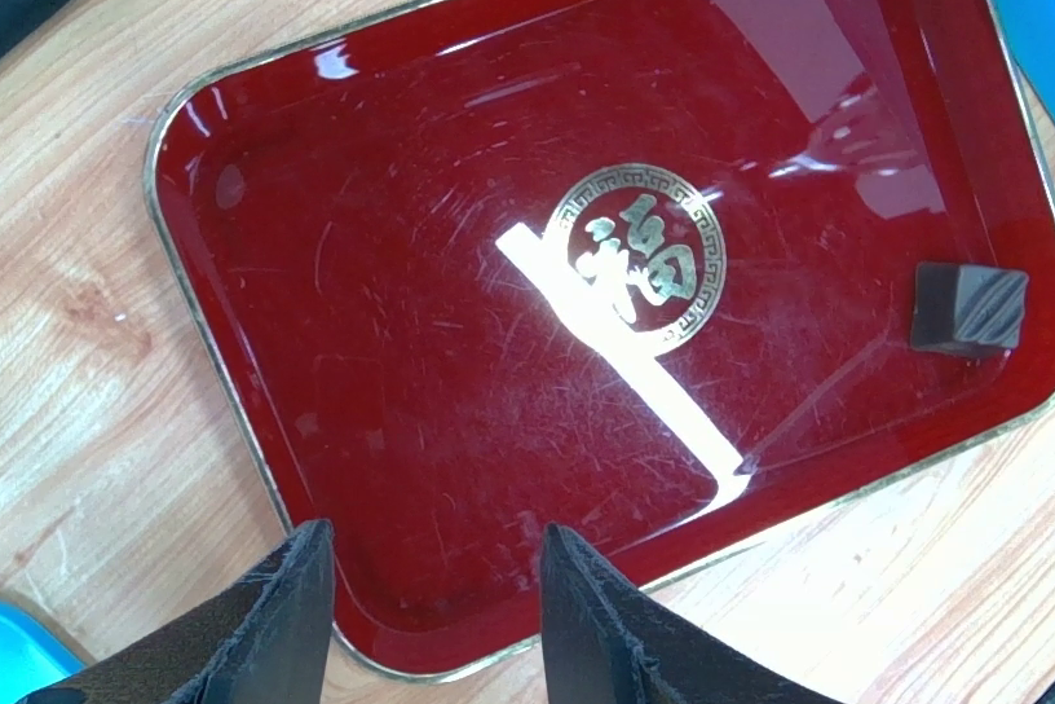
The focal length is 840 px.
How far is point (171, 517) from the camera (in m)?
0.231
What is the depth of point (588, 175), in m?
0.241
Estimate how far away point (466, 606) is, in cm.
24.2
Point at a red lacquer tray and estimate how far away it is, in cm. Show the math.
Pixel: (551, 211)
Opposite edges: (240, 415), (1015, 84)
Size in pixels = √((1015 − 240)² + (415 − 84)²) = 843 px
Actual size ≈ 24.8 cm
Depth = focal length × actual size / size in pixels = 840 × 24.8 / 843 = 24.7 cm
